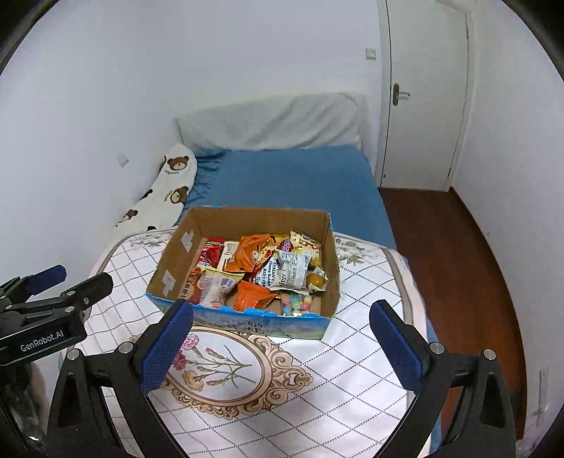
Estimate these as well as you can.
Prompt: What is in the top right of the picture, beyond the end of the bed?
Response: A white door

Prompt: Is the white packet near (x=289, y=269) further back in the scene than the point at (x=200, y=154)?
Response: No

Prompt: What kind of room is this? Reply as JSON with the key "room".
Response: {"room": "bedroom"}

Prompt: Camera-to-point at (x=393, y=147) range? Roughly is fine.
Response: Looks like 1.5 metres.

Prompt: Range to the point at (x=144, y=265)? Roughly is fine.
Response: It's 0.5 metres away.

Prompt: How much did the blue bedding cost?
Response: Can't tell from the photo

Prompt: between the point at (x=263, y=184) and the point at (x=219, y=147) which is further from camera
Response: I'd go with the point at (x=219, y=147).

